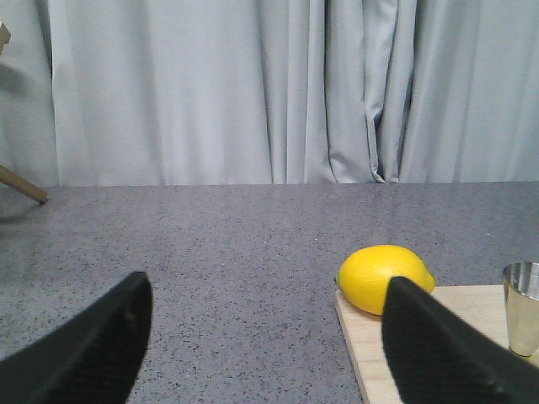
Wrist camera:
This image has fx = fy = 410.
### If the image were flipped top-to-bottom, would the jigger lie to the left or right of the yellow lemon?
right

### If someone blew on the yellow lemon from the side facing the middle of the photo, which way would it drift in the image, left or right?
right

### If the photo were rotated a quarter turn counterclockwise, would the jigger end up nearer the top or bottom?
top

